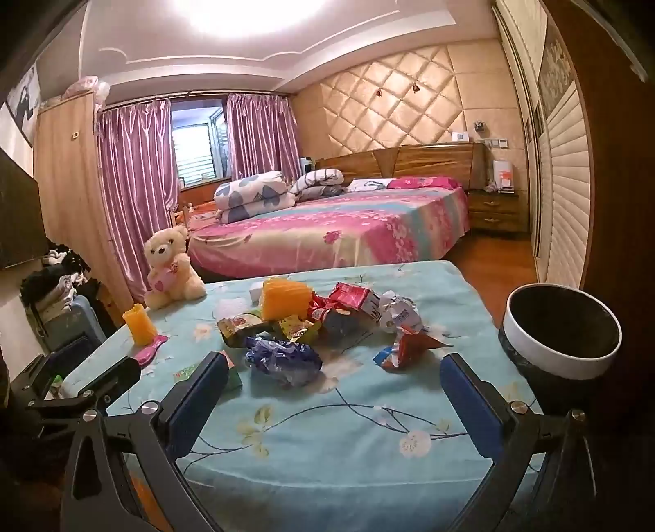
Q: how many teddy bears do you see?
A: There is one teddy bear.
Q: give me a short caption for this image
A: Robot grippers over scattered wrappers in a bedroom
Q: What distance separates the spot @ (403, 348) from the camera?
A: approx. 25.0 centimeters
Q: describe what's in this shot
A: Two dark robot grippers reach over a light blue floral cloth scattered with crumpled wrappers and other small items, with a teddy bear at the edge and a bedroom behind.
